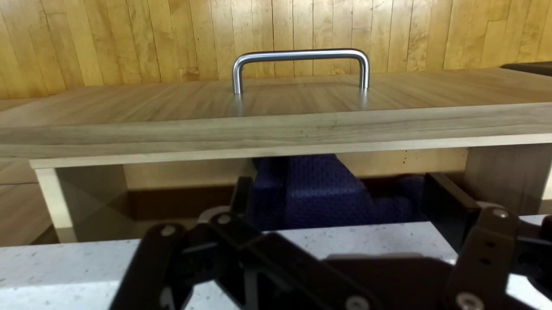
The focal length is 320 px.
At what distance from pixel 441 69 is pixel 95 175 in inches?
40.90

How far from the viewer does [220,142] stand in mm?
195

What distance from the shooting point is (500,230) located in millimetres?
107

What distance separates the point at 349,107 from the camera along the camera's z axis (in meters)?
0.200

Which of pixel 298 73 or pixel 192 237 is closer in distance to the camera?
pixel 192 237

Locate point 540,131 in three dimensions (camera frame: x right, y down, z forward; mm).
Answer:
(167, -15, 201)

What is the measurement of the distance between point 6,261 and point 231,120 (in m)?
0.156

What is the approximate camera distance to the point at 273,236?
9.8cm

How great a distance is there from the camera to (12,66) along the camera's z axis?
944mm

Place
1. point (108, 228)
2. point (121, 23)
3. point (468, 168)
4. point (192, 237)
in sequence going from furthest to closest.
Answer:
point (121, 23) > point (468, 168) > point (108, 228) > point (192, 237)

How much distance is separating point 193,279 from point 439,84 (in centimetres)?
24.1

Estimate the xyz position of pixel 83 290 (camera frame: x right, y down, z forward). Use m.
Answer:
(-0.103, 0.072, 0.168)

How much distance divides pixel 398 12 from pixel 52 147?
982 mm

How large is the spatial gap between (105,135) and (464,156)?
0.320 meters

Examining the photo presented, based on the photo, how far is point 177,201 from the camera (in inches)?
12.79

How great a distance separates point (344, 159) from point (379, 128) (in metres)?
0.124

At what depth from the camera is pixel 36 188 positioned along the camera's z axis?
1.113 ft

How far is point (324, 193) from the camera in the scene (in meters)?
0.269

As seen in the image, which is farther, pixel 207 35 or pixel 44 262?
pixel 207 35

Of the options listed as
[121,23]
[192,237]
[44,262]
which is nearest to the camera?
[192,237]

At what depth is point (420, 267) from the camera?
0.093m

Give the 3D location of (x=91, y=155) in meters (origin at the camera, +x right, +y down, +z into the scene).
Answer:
(-0.115, 0.000, 0.195)

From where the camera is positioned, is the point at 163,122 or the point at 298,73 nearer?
the point at 163,122
